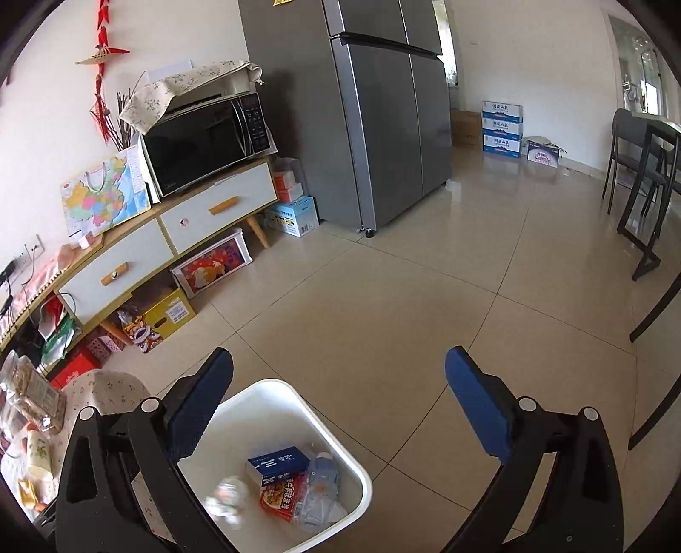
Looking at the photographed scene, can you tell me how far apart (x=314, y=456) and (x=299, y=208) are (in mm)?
988

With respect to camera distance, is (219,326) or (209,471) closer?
(209,471)

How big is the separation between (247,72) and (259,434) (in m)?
1.074

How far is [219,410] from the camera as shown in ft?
0.977

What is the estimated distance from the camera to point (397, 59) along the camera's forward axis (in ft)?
2.522

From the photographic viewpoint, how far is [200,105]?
64.1 centimetres

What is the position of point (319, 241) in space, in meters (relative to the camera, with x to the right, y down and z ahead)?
(-0.094, -0.156, 1.128)

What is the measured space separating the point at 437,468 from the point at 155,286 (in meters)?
1.161

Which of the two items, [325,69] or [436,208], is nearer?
[325,69]

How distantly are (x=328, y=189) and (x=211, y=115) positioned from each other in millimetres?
577

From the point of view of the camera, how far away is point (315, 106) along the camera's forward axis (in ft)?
2.742

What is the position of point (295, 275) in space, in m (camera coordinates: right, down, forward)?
(-0.167, -0.009, 0.968)

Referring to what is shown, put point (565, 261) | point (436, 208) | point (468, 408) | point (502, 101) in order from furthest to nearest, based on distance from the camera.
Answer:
point (502, 101), point (436, 208), point (565, 261), point (468, 408)

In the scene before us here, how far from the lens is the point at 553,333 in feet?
1.820

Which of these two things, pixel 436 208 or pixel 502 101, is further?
pixel 502 101

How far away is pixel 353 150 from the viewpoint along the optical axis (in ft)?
2.845

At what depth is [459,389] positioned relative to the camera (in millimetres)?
90

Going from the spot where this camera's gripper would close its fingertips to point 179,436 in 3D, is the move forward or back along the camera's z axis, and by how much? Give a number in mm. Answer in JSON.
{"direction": "back", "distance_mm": 71}

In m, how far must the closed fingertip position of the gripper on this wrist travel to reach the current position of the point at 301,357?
0.581

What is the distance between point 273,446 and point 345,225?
93.2 centimetres

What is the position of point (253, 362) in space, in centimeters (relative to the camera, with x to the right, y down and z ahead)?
(-24.2, 23.7, 67.9)

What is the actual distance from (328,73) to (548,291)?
3.464ft

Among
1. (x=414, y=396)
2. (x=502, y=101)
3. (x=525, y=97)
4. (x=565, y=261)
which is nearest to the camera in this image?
(x=414, y=396)

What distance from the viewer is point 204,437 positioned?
0.946 feet

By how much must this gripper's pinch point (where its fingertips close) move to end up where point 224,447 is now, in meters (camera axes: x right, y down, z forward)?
(-0.185, 0.233, 0.193)

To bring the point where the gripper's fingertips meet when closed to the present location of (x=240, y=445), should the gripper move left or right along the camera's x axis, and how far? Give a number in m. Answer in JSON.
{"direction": "left", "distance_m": 0.166}

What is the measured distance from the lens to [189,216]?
0.808m
